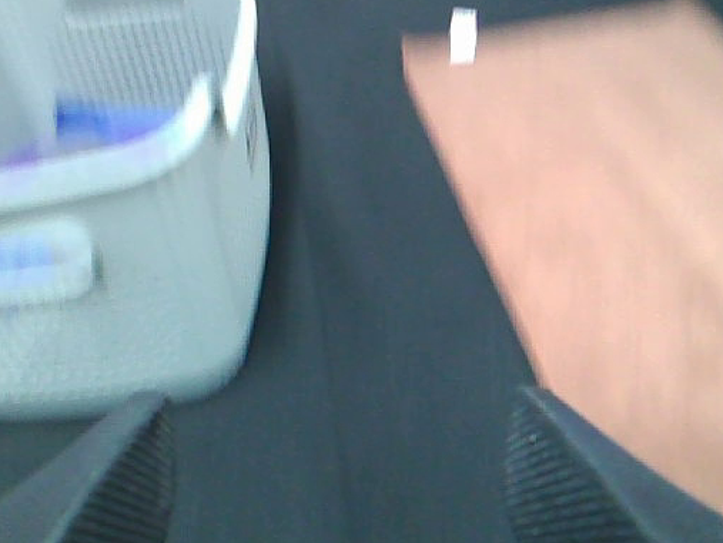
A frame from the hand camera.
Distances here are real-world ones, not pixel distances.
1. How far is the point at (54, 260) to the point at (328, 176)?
317 millimetres
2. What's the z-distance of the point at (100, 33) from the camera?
589 millimetres
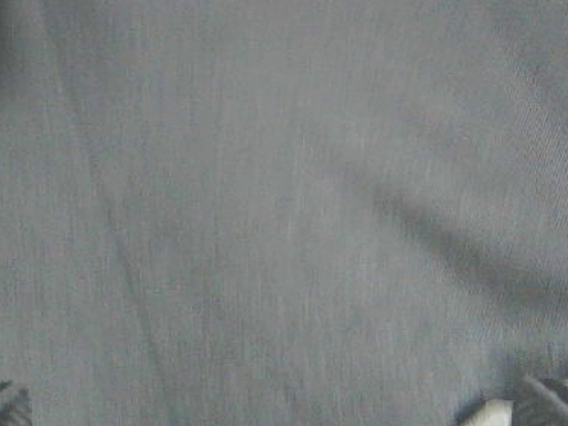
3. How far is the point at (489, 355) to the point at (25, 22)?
348 millimetres
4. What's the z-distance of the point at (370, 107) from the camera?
465 millimetres
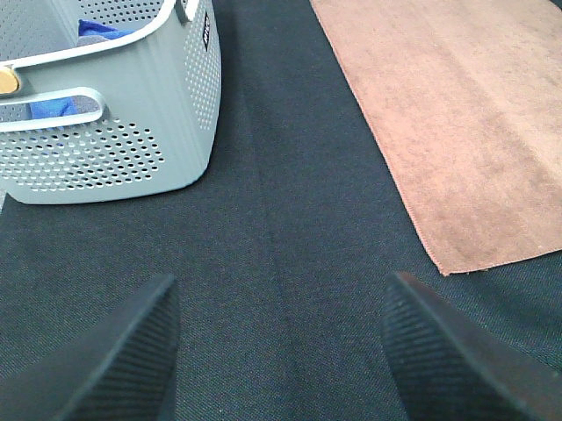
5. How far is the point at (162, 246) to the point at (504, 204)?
331 millimetres
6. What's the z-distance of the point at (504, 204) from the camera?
423 millimetres
